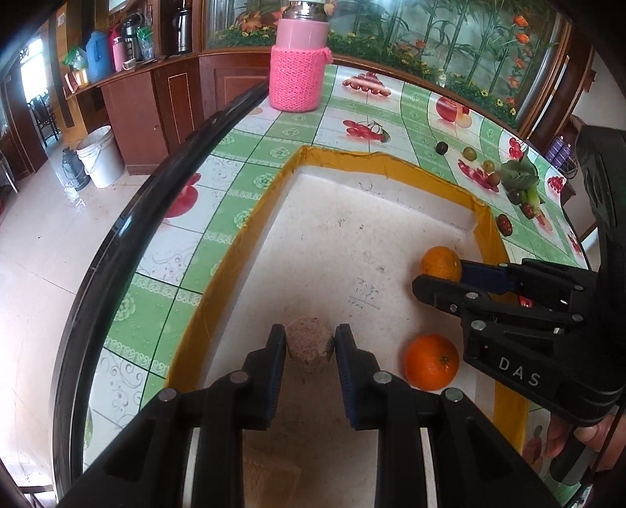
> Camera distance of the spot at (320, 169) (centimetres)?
roughly 20.2 centimetres
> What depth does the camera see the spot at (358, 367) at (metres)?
roughly 0.083 metres
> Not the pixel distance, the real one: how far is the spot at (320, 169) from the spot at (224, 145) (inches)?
roughly 4.5 inches
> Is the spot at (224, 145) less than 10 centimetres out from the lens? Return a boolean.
false
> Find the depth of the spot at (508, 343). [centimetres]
roughly 6.4 centimetres
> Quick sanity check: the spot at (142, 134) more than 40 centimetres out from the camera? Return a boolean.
true
